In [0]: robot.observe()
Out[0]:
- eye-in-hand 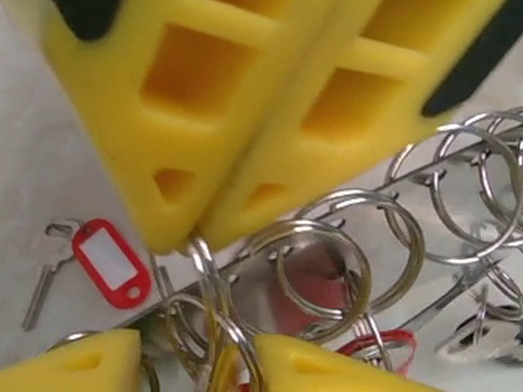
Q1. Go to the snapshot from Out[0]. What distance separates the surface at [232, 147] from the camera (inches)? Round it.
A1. 3

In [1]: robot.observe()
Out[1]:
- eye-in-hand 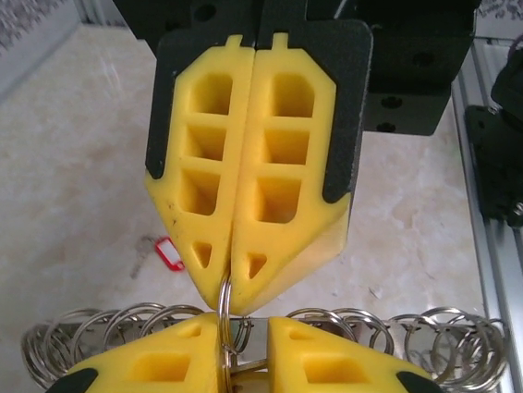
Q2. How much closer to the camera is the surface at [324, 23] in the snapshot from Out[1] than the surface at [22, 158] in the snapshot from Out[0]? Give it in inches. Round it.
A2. 9

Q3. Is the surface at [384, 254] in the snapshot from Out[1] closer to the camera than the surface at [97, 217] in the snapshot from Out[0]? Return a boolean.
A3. False

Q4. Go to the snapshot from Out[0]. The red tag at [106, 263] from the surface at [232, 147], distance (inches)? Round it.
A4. 9

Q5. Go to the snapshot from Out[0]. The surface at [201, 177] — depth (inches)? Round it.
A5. 3

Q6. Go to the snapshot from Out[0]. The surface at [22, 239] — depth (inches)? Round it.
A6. 11

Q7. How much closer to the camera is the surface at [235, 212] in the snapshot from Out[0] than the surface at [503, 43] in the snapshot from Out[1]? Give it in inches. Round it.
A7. 23

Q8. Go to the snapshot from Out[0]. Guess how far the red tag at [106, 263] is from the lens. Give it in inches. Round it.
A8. 11

